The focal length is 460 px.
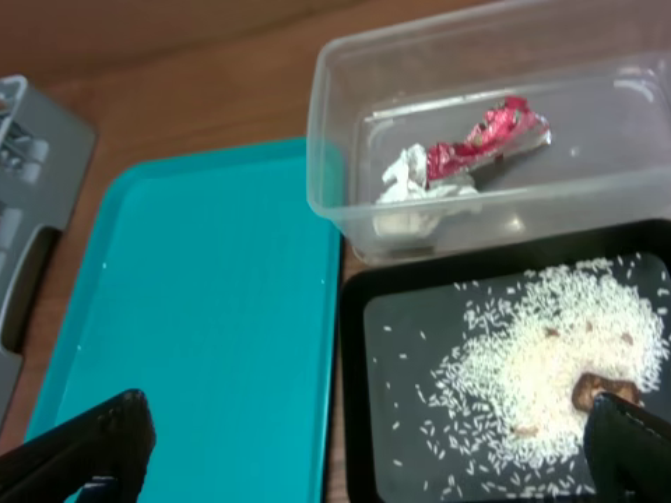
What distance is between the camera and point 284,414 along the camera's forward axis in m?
0.39

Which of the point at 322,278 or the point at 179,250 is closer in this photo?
the point at 322,278

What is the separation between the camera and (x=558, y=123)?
42.0 cm

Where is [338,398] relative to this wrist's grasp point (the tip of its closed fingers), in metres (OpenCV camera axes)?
(-0.003, 0.089, 0.285)

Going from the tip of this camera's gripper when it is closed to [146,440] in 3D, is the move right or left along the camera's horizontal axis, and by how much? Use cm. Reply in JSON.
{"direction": "left", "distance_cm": 4.6}

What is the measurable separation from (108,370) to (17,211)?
0.723 feet

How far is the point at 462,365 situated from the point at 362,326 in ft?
0.30

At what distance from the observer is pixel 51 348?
511 millimetres

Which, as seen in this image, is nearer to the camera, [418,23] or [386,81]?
[418,23]

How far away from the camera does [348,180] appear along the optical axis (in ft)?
1.51

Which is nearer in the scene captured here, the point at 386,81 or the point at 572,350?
the point at 572,350

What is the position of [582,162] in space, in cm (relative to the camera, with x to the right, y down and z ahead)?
(22.4, -8.0, 39.4)

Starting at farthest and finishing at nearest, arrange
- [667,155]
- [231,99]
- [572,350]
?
[231,99]
[667,155]
[572,350]

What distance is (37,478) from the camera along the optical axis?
0.07 meters

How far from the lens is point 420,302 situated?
0.39 metres

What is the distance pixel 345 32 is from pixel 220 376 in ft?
1.44

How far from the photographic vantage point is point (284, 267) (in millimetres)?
454

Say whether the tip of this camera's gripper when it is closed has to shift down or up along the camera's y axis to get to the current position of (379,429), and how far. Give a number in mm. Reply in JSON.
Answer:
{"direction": "down", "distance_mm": 107}

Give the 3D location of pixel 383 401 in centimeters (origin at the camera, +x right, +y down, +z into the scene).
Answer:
(4.0, 12.2, 36.8)

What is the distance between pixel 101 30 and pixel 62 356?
1.484 feet

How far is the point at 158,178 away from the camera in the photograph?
56.8 centimetres

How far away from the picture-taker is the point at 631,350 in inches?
12.58

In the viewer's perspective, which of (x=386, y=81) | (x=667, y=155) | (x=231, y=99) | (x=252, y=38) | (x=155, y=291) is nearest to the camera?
(x=667, y=155)

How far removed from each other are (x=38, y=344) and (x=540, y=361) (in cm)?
51.6

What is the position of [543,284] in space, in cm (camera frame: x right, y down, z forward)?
(17.2, 2.7, 36.3)

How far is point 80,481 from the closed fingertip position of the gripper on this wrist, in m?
0.05

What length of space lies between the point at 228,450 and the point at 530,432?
0.25 meters
